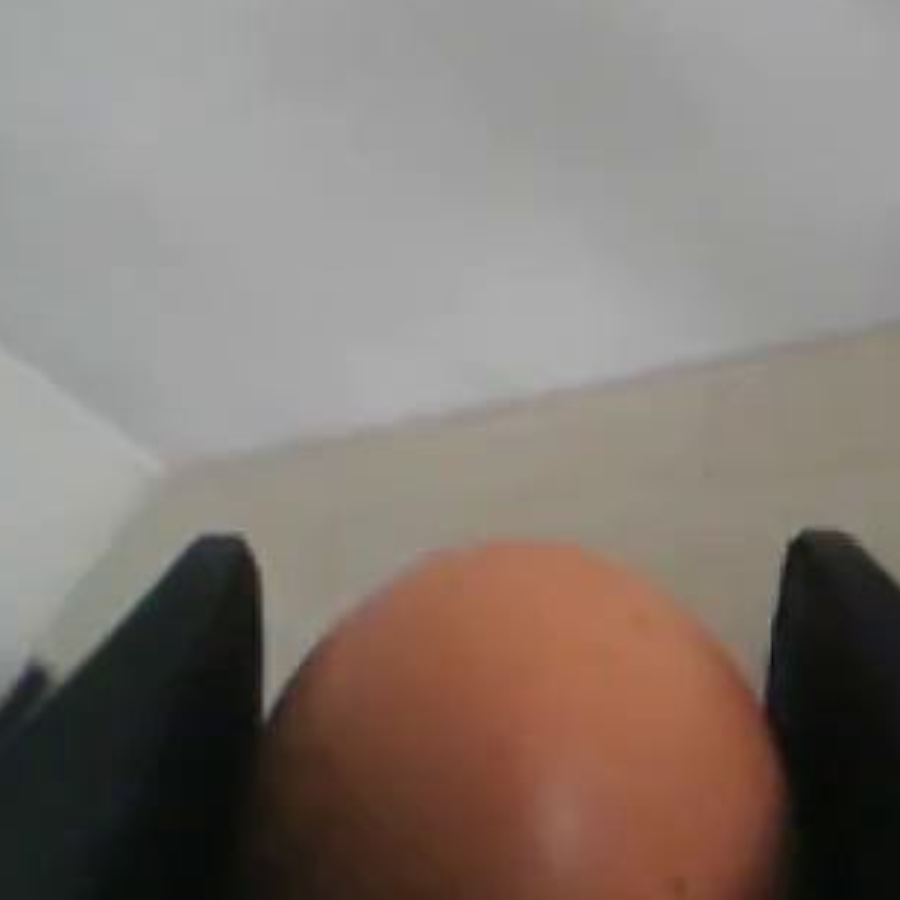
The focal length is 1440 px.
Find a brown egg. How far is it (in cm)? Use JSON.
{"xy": [517, 813], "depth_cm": 8.7}
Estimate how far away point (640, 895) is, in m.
0.086
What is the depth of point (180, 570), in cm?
11.0
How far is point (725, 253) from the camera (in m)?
0.482
